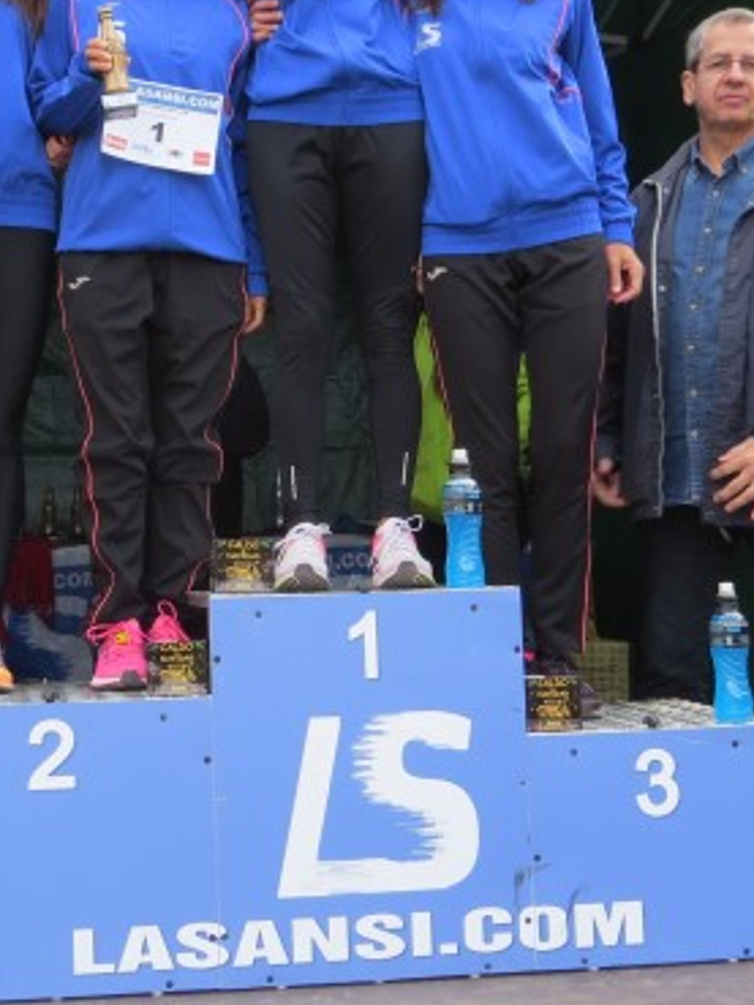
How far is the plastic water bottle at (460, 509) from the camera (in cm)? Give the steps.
Edges: (460, 447), (465, 588)
Real span ≈ 24.6 cm
Apparent span = √((465 − 460)² + (588 − 447)²) = 141 px
Focal length ≈ 1680 px
Depth = focal length × real span / apparent span = 1680 × 24.6 / 141 = 293.1 cm
